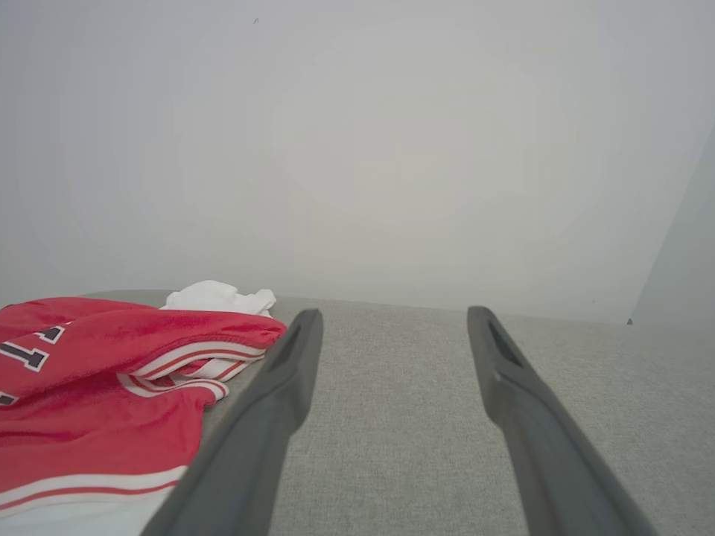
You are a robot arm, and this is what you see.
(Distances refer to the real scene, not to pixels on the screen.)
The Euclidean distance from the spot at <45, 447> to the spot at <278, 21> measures 52.5 centimetres.
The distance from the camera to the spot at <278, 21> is 49.8 centimetres.
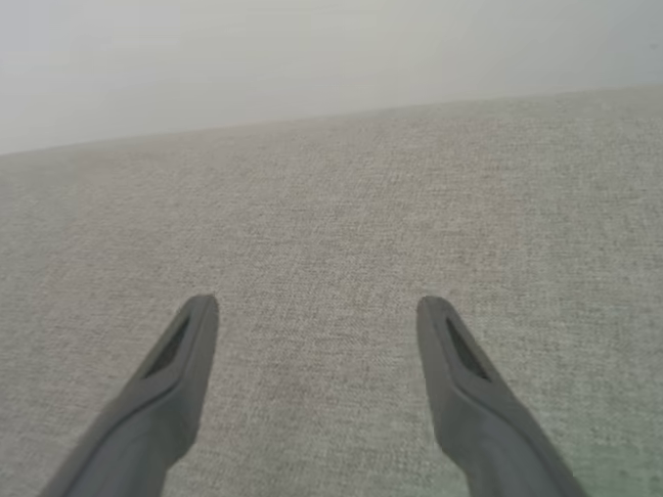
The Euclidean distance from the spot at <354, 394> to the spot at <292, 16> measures 41.6 centimetres.
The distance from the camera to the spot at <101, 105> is 57.2 centimetres.
